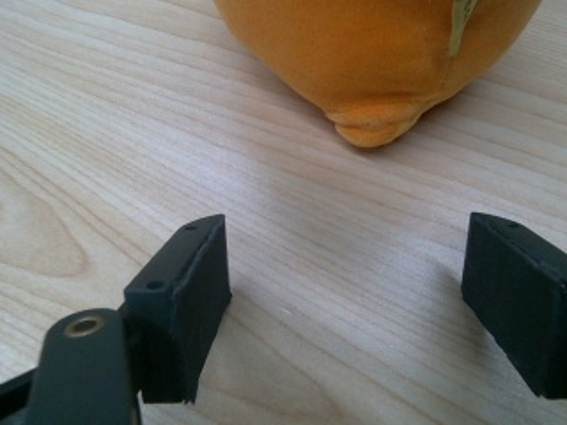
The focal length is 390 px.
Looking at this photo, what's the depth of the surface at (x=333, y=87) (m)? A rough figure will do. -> 0.11 meters
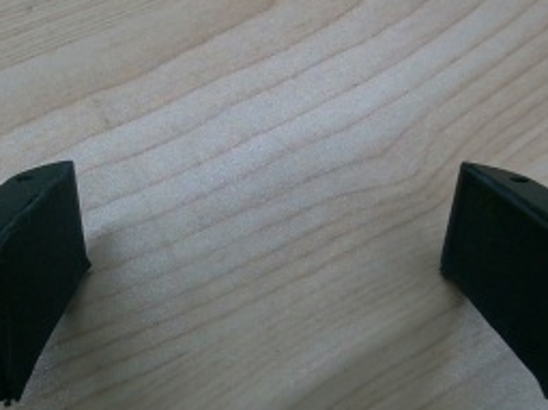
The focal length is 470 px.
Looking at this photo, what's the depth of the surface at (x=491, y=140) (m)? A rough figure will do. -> 0.12 meters
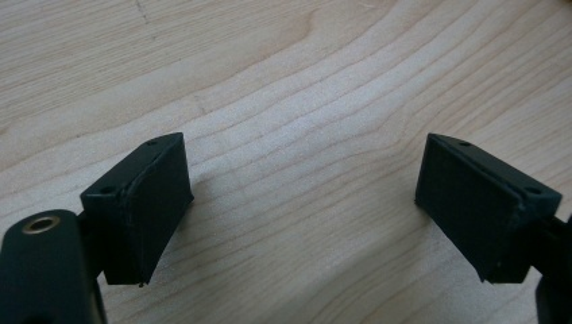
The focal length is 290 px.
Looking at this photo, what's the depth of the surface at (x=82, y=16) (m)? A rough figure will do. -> 0.14 meters
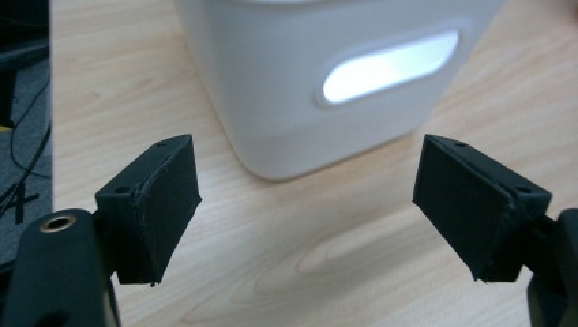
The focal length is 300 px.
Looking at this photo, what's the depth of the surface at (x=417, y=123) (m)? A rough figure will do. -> 0.25 meters
